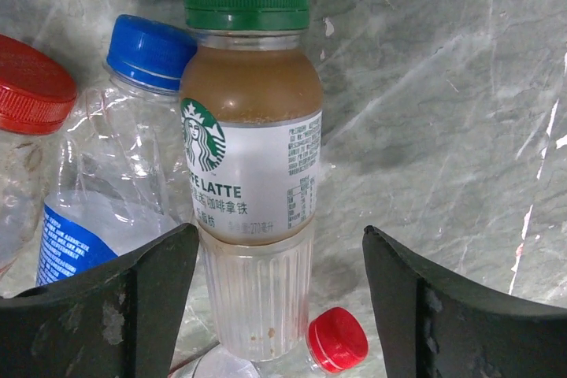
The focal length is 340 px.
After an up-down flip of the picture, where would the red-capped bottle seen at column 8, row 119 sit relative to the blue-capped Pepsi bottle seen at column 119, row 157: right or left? left
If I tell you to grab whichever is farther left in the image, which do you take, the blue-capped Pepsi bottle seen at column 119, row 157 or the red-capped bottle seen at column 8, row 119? the red-capped bottle
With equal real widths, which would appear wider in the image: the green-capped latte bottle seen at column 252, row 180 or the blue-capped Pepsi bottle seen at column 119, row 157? the green-capped latte bottle
